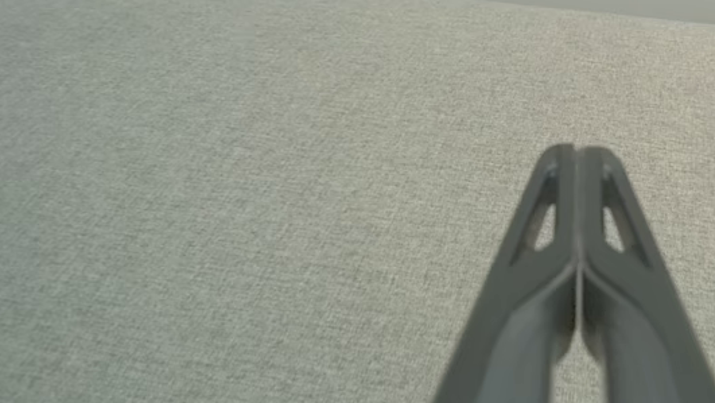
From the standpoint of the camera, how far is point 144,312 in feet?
0.937

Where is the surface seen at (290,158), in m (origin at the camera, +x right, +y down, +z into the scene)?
(-0.030, -0.021, 0.334)

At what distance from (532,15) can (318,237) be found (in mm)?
229

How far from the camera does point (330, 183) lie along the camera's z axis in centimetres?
31.7

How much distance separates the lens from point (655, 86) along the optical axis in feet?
1.111

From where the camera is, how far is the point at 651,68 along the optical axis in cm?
35.5

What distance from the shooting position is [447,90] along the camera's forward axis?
14.09 inches

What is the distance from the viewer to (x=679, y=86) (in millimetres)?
336

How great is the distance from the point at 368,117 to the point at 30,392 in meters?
0.171

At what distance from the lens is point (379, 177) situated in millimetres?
315

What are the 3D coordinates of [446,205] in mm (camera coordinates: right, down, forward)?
(38, 2, 295)

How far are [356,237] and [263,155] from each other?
7.4 cm

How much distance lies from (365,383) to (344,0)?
298mm

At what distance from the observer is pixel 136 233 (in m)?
0.314

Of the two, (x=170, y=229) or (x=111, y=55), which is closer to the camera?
(x=170, y=229)

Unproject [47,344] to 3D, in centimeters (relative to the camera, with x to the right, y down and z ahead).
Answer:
(-10.7, 4.9, 28.4)

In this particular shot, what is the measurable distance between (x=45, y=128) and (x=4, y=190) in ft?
0.140

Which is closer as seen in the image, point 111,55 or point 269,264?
point 269,264

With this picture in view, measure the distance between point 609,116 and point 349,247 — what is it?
14.8 cm

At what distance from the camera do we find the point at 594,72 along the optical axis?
358 mm
